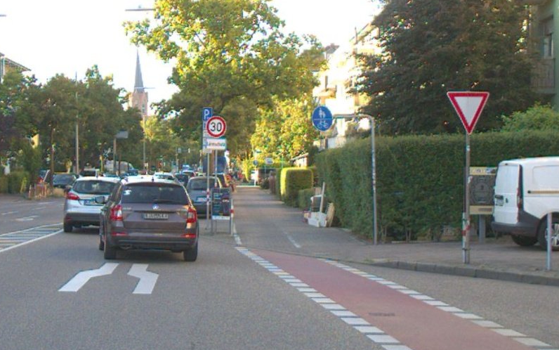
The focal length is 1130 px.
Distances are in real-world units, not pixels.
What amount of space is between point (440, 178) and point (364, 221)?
2.67 metres

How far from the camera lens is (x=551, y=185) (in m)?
23.7

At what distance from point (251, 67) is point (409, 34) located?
813 cm

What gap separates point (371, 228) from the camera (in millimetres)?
28436

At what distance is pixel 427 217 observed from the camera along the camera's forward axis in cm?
2753

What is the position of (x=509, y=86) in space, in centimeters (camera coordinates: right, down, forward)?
(728, -268, 3714)

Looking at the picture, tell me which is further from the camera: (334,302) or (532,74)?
(532,74)

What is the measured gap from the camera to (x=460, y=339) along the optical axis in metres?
11.7

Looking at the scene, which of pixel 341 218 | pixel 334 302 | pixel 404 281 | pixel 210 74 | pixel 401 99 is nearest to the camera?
pixel 334 302

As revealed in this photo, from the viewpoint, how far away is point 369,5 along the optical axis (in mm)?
40069

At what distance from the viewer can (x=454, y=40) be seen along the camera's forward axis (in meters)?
36.8

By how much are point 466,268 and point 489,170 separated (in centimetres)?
612

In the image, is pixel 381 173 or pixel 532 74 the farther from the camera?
pixel 532 74

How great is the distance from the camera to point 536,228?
23591 mm

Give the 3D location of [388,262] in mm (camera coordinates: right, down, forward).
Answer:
(2075, 1599, 22125)

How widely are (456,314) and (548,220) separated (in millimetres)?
6109

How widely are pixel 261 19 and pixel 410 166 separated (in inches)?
771

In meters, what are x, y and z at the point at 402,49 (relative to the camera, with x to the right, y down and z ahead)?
(4.03, -3.97, 38.33)

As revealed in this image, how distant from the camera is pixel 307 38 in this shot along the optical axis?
48198mm

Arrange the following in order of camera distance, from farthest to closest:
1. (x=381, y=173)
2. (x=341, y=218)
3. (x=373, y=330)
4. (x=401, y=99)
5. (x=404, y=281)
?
1. (x=401, y=99)
2. (x=341, y=218)
3. (x=381, y=173)
4. (x=404, y=281)
5. (x=373, y=330)

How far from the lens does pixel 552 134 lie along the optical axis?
1090 inches

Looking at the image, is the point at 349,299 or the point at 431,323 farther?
the point at 349,299

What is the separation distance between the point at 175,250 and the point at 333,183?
15616 mm
